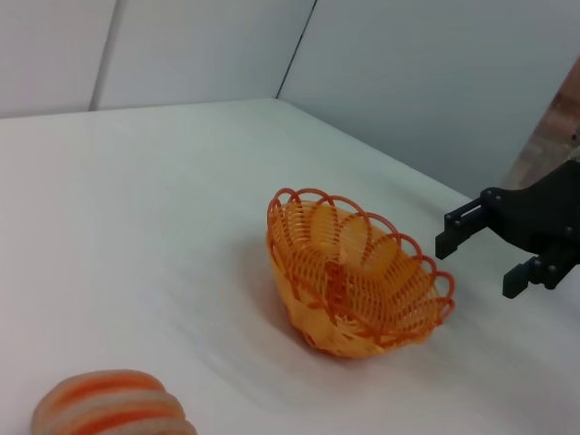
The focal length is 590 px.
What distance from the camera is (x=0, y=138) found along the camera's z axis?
458 millimetres

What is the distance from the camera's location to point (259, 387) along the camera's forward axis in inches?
12.75

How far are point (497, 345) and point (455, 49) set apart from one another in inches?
19.21

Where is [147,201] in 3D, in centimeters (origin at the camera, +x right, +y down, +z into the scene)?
(-11.1, -1.2, 46.0)

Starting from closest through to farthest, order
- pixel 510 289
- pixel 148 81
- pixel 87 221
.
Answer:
pixel 87 221 < pixel 510 289 < pixel 148 81

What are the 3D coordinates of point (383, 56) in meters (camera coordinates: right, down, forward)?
(0.135, -0.233, 0.864)

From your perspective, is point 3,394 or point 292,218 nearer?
point 3,394

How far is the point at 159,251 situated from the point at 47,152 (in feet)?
0.460

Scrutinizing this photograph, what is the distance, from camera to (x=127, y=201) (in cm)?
44.8

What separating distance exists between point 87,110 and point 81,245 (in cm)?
24.4

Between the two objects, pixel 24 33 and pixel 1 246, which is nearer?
pixel 1 246

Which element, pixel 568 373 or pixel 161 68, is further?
pixel 161 68

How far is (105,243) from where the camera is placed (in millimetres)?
387

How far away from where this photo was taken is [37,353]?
284 mm

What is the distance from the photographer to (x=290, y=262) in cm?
41.3

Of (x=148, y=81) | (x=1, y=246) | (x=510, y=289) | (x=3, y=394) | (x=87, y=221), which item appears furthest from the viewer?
(x=148, y=81)

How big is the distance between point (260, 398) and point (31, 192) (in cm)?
21.7

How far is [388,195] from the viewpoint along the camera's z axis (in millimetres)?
715

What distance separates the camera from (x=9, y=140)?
0.461 m

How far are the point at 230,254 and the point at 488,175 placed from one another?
0.545 m

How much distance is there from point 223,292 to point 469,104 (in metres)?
0.580

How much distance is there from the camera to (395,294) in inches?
16.87

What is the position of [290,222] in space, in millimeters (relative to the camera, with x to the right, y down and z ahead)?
(0, 4, 433)
